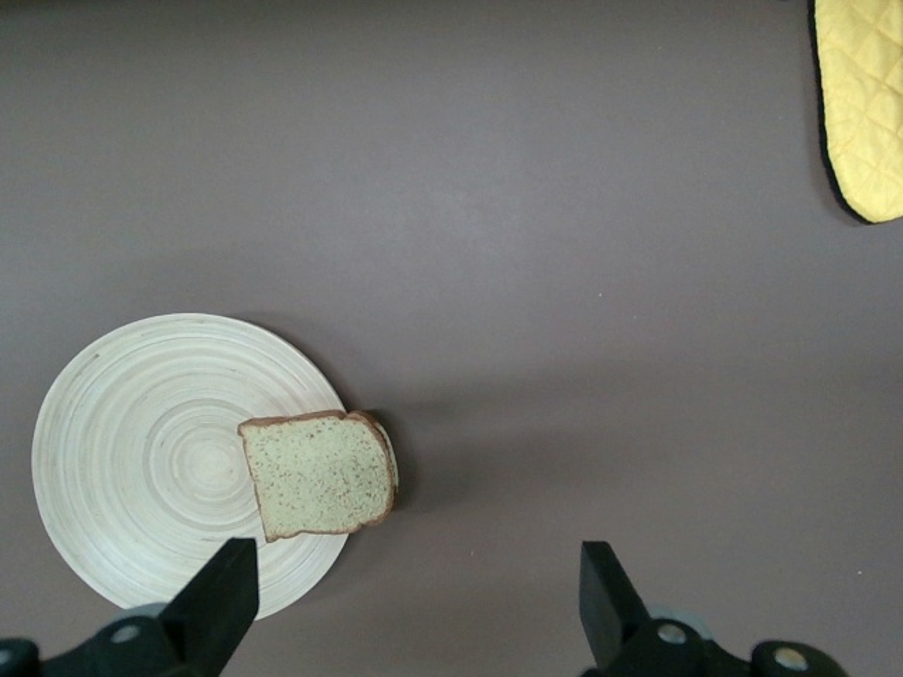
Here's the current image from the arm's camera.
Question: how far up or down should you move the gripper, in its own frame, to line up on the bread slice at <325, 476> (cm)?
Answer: 8.1cm down

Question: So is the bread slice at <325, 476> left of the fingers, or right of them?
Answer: left

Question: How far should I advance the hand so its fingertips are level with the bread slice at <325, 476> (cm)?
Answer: about 31.2cm

